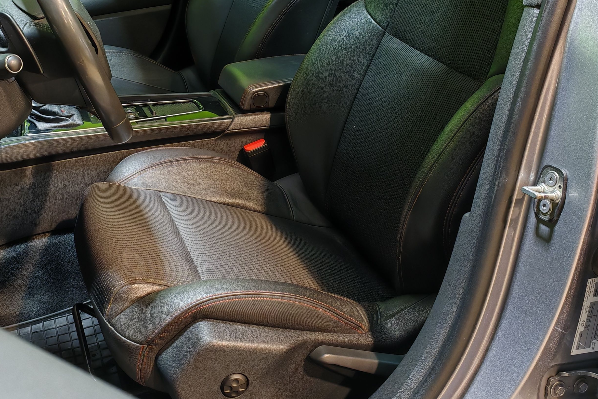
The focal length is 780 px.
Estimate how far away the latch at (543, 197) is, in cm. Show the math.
Edge pixels: (547, 165), (547, 224)
Actual span ≈ 6.8 cm
Apparent span = 224 - 165 = 59 px
Depth = focal length · actual span / apparent span = 780 · 6.8 / 59 = 89.9 cm
